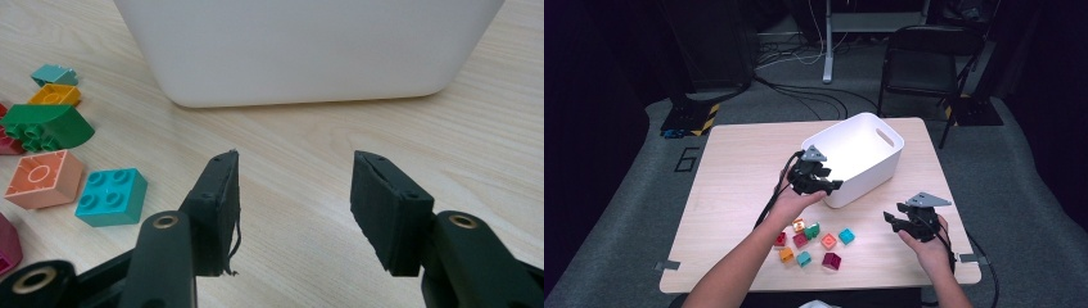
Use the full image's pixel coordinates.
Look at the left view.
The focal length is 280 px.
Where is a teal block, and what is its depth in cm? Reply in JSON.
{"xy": [111, 197], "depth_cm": 17.1}
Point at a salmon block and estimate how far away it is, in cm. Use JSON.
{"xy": [43, 178], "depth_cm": 17.9}
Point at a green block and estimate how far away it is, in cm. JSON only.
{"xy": [44, 126], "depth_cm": 20.2}
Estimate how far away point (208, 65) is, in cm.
18.9
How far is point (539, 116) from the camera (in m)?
0.215
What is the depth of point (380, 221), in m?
0.080
